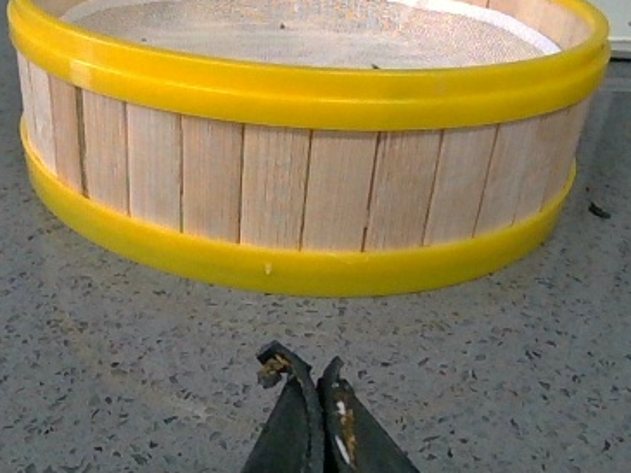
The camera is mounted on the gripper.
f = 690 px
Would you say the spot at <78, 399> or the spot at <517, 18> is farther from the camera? spot at <517, 18>
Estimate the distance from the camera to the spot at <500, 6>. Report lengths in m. 0.326
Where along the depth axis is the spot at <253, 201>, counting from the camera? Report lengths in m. 0.190
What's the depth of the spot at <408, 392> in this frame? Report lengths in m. 0.175
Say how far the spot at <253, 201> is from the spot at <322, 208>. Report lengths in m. 0.019
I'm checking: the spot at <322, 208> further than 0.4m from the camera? no
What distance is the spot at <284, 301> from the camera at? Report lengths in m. 0.203
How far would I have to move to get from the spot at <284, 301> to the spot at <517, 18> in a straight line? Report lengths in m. 0.189
